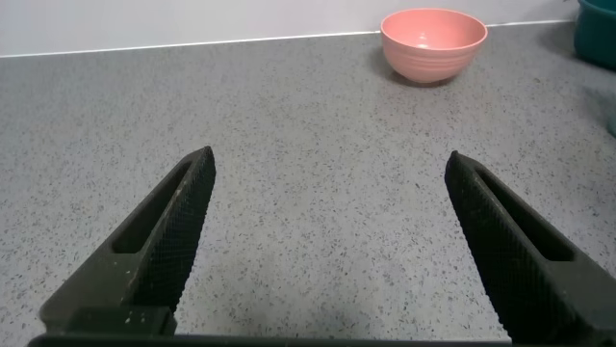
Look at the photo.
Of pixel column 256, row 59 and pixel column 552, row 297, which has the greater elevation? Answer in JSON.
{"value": "pixel column 552, row 297"}
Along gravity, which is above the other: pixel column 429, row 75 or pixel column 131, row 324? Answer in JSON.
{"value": "pixel column 131, row 324"}
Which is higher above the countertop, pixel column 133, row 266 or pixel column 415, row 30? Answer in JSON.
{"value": "pixel column 133, row 266"}
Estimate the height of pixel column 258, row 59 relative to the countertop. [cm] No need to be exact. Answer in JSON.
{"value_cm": 0}
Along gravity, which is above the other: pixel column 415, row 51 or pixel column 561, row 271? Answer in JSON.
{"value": "pixel column 561, row 271"}
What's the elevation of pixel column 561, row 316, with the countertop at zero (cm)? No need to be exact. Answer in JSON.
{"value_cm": 19}
